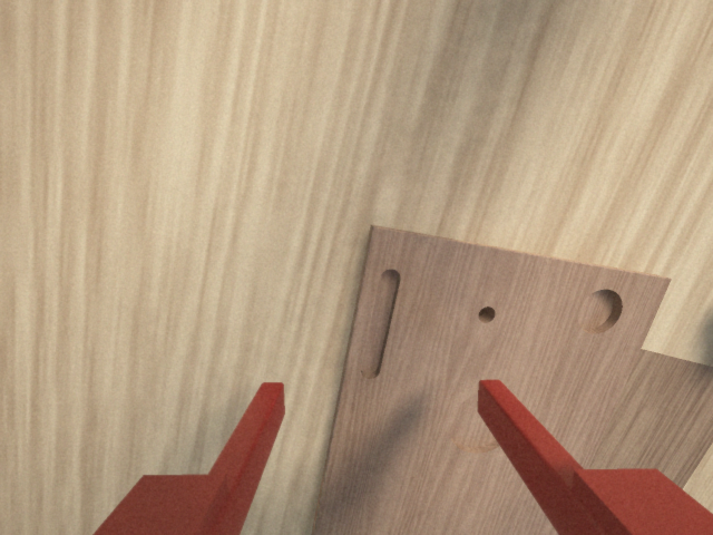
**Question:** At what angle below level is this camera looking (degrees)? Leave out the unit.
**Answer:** 75

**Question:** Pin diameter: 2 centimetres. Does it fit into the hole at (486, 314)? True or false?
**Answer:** false

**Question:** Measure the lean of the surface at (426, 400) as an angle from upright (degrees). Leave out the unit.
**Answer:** 90

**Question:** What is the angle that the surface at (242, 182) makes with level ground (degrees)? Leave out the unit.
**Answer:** 0

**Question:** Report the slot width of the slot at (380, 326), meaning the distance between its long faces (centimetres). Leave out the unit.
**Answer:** 1

